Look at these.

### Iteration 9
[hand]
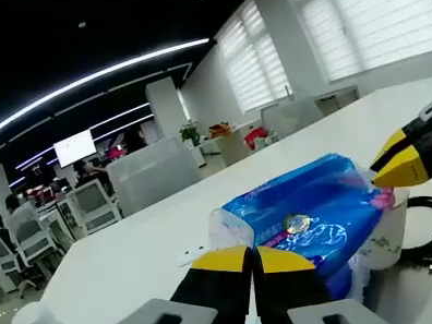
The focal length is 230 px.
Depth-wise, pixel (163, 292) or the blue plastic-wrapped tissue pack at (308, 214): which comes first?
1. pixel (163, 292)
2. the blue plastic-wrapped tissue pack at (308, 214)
2
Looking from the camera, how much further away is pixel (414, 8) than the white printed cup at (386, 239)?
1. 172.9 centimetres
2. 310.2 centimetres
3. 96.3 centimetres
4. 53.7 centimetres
3

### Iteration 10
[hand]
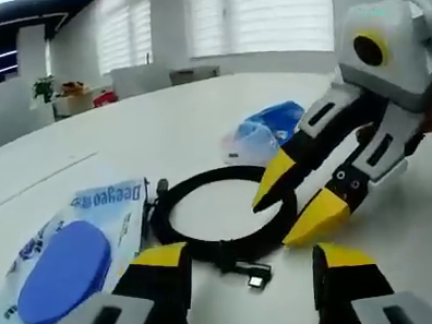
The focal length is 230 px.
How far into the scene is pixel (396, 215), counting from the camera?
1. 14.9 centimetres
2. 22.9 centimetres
1

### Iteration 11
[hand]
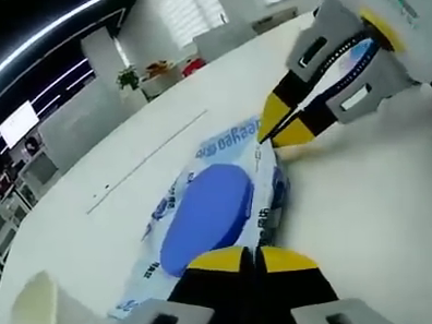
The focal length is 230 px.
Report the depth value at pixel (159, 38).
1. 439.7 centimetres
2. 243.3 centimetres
1
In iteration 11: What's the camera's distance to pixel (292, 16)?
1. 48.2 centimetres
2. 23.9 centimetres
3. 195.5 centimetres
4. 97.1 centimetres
3
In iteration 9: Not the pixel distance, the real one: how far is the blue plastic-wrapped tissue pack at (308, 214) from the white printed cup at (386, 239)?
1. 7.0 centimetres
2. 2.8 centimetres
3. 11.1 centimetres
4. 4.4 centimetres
3
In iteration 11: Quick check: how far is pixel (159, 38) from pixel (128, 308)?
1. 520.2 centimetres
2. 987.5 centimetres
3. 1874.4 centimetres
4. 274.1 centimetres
1
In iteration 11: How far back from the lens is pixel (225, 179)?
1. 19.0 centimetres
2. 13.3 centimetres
1
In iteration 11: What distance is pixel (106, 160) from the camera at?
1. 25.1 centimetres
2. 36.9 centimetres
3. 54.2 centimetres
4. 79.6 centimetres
3
